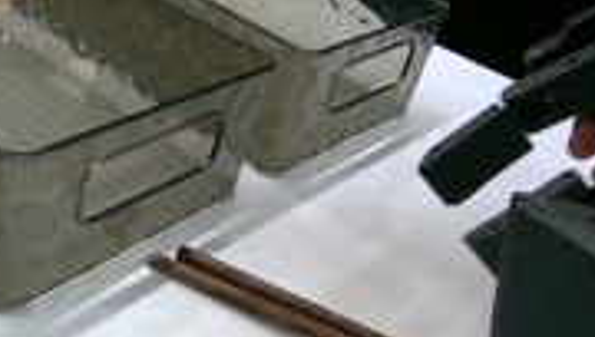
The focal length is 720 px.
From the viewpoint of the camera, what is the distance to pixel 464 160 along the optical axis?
299 mm

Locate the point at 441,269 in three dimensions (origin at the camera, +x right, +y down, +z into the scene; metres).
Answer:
(0.069, 0.050, 0.371)

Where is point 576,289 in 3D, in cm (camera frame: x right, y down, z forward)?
(3.2, 1.4, 8.9)

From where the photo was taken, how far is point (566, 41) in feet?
0.99

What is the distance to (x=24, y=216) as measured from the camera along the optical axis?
0.801 feet

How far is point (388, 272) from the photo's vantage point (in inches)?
14.08

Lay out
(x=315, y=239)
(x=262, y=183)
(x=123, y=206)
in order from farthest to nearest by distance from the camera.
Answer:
(x=262, y=183) → (x=315, y=239) → (x=123, y=206)

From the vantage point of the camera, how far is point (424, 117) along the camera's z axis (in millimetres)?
511

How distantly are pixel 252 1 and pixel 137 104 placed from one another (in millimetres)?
186

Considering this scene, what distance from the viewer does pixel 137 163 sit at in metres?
0.37

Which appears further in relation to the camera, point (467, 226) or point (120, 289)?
point (467, 226)

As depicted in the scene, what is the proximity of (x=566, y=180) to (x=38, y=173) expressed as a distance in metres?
0.18

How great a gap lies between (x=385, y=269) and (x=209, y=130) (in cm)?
11.0

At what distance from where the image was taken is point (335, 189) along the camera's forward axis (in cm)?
40.7

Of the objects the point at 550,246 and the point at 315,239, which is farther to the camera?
the point at 315,239

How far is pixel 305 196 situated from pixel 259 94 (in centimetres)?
7.8

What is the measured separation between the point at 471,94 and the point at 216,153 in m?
0.28

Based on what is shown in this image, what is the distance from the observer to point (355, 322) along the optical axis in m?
0.31

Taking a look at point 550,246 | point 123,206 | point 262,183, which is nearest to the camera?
point 550,246

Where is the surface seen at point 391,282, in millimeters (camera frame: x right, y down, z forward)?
(43, 54, 352)

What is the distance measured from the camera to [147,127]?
0.28 meters

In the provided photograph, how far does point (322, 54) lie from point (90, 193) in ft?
0.44
